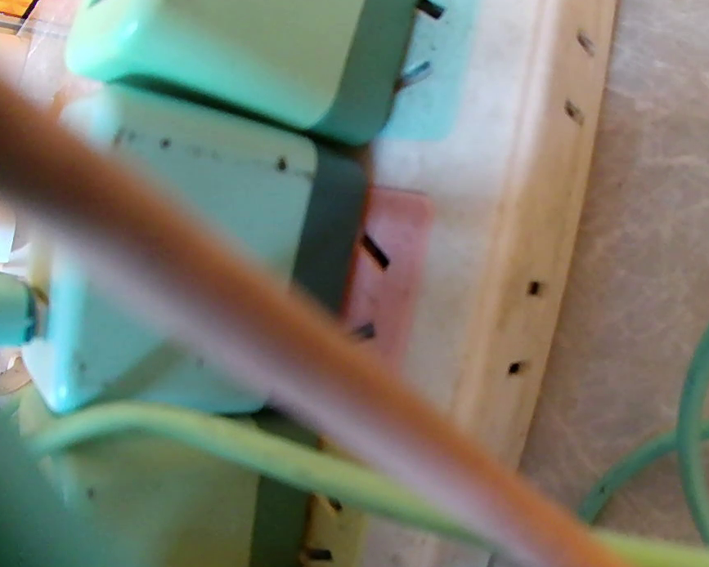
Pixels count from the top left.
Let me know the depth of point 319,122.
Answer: ~0.080m.
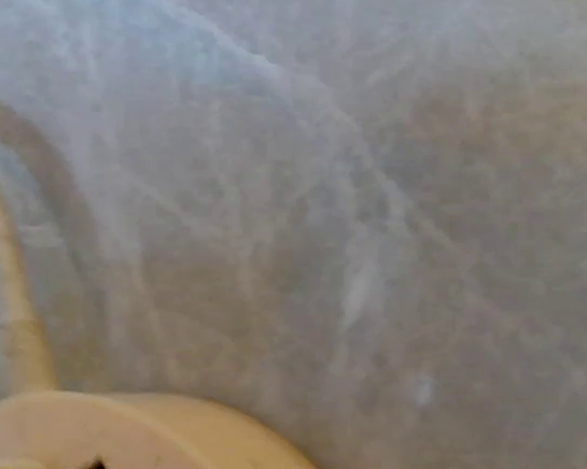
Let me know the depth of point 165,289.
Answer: ~0.142m.
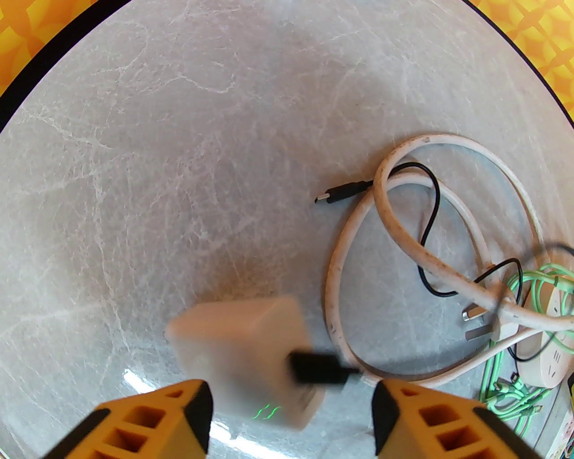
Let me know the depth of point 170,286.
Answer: ~0.143m.
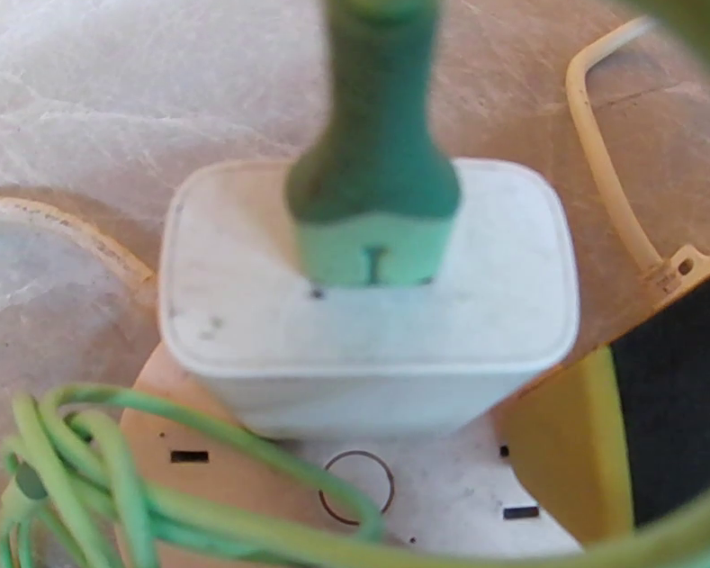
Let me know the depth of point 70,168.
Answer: ~0.169m.
